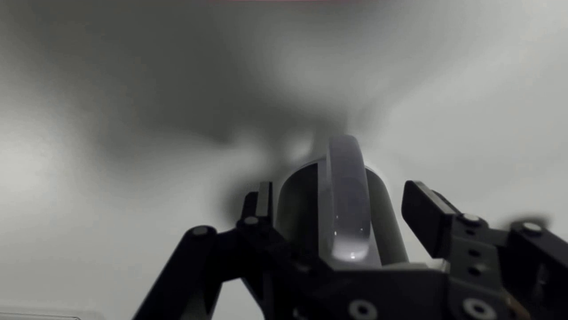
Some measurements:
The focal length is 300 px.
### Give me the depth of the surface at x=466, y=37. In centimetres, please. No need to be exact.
16 cm

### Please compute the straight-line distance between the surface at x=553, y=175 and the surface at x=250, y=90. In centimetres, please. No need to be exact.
22 cm

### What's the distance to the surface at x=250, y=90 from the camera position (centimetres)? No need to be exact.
19 cm

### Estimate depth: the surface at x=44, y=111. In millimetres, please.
214 mm

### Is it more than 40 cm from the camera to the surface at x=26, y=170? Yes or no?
No

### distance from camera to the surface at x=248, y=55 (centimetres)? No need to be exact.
18 cm

